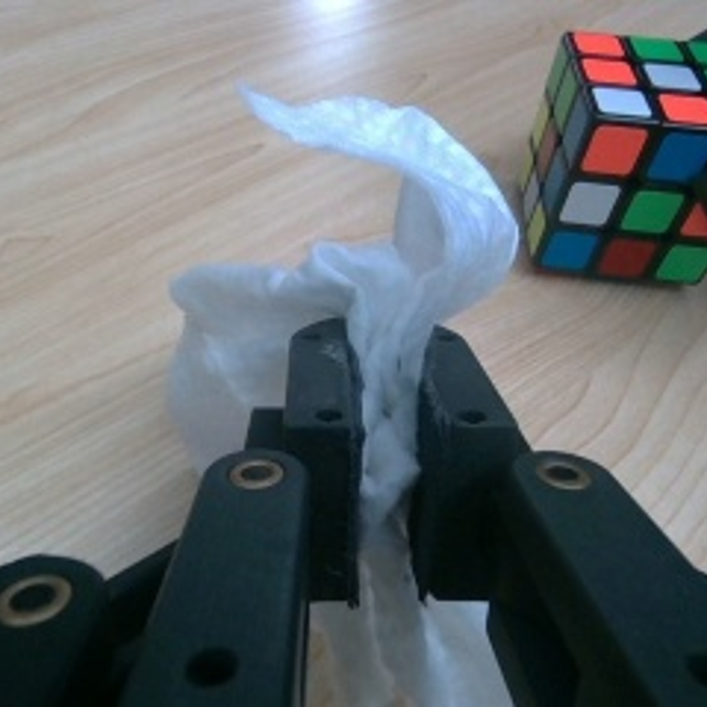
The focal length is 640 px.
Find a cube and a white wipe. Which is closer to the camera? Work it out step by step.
Cube: at (658, 110), depth ≈ 17.7 cm
White wipe: at (410, 649), depth ≈ 9.6 cm
Depths: 9.6 < 17.7
Closer to the camera: white wipe
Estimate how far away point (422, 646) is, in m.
0.10
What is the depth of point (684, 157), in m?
0.18
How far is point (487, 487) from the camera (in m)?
0.08
